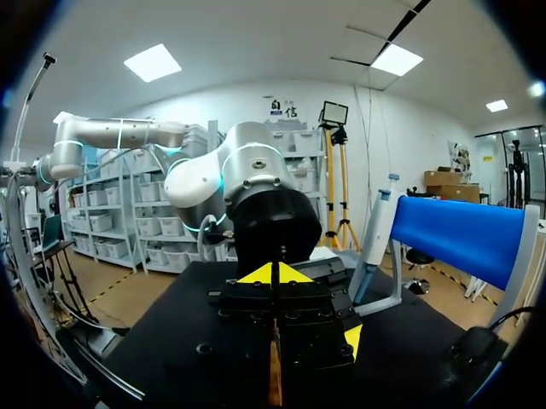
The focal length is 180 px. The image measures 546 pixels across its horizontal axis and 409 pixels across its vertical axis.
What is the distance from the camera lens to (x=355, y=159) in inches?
92.12

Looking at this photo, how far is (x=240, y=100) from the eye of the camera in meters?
2.237

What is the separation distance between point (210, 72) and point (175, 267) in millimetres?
2547

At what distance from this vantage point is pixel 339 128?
5.855 feet

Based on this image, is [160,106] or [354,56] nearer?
[354,56]

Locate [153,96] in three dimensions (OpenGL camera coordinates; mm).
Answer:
(-1961, 1635, -2033)

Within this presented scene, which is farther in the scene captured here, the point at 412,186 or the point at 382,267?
the point at 412,186

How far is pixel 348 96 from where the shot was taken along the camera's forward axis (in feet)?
7.503

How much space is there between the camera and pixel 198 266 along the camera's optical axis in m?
0.629

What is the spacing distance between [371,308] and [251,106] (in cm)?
253.0

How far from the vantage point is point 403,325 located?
22.7 cm

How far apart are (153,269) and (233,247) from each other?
1283 mm

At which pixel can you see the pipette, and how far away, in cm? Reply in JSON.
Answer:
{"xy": [377, 225], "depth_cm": 24.1}

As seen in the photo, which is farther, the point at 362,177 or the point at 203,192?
the point at 362,177

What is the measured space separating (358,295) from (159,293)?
203.9cm

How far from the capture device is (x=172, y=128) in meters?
0.505

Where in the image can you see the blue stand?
(465, 234)

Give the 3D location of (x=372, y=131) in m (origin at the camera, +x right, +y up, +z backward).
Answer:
(1.465, 1.029, -2.341)

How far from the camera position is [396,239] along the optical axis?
225 mm
